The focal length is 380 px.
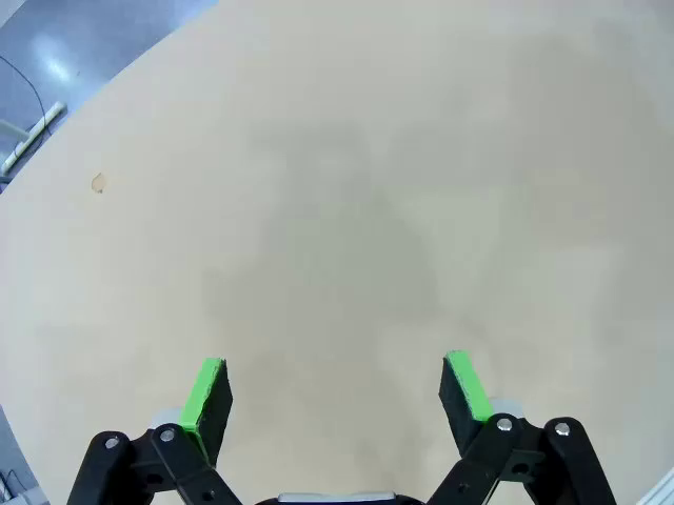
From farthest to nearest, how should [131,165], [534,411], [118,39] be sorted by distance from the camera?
1. [118,39]
2. [131,165]
3. [534,411]

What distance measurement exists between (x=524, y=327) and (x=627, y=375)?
103 mm

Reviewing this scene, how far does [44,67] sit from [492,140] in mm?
2319

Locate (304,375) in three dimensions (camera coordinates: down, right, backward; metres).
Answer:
(0.078, -0.021, -0.250)

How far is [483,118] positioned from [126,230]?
0.29 m

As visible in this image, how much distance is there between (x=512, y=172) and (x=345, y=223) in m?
0.13

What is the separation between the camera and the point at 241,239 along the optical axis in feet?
0.87

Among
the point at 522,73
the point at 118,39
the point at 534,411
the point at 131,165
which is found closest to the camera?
the point at 534,411

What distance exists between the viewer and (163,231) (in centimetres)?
27.4

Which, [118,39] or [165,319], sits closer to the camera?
[165,319]

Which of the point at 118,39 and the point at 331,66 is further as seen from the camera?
the point at 118,39

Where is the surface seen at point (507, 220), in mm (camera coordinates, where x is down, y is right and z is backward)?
(-27, 119, -247)

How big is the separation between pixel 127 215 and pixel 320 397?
20.9 cm

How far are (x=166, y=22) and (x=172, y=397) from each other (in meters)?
1.75

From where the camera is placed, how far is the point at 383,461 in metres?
0.24

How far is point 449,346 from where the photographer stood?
24.2 centimetres

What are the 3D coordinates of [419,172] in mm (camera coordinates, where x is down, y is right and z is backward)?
(-61, 58, -258)

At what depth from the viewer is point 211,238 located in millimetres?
269

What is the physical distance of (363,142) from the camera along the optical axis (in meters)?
0.27

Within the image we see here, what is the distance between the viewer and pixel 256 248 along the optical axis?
26.4cm

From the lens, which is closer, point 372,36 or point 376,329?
point 376,329

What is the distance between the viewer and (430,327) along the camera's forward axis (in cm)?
24.5

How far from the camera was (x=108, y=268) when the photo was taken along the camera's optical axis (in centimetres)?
27.7
